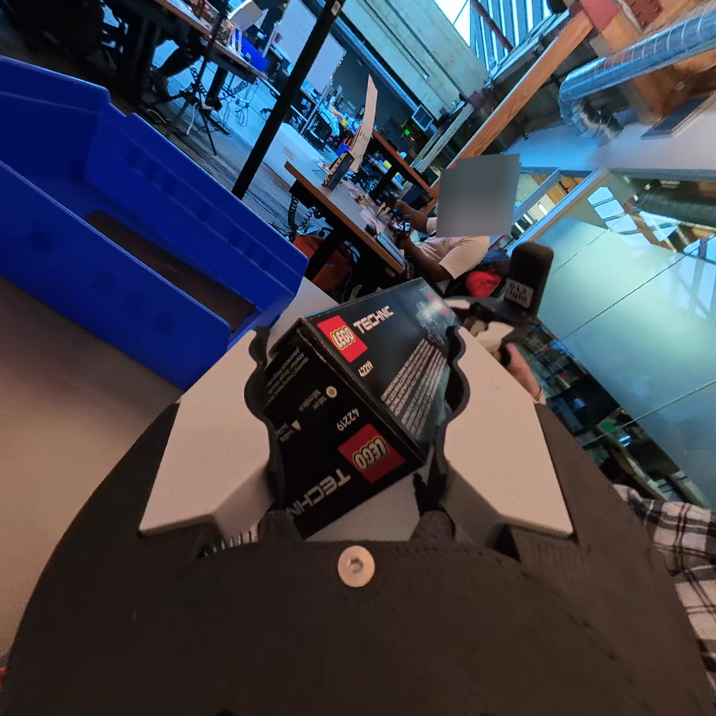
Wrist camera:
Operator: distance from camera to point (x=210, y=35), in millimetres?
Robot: ~2073 mm.
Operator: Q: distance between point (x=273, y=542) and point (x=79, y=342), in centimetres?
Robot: ~28.8 cm.
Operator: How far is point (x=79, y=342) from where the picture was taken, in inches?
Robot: ~9.6 in.
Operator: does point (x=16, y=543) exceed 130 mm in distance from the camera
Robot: Yes.
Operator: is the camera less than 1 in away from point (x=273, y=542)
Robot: No.
